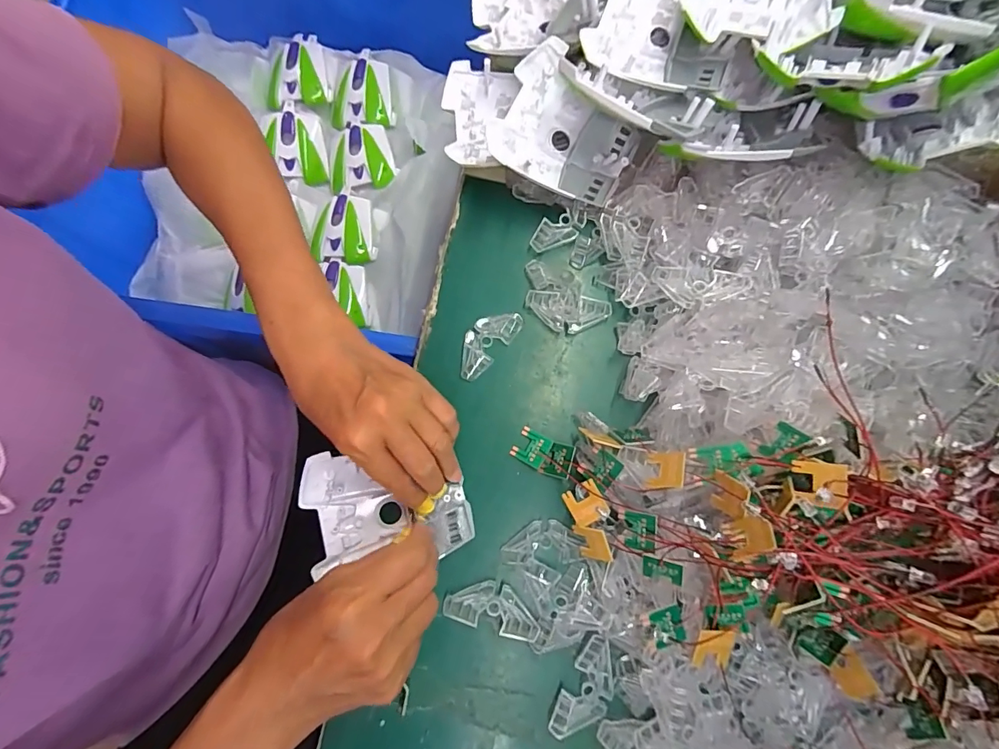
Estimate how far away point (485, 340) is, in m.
0.35
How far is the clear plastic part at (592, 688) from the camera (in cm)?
30.7
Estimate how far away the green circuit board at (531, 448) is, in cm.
34.1
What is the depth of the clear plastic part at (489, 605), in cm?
31.8
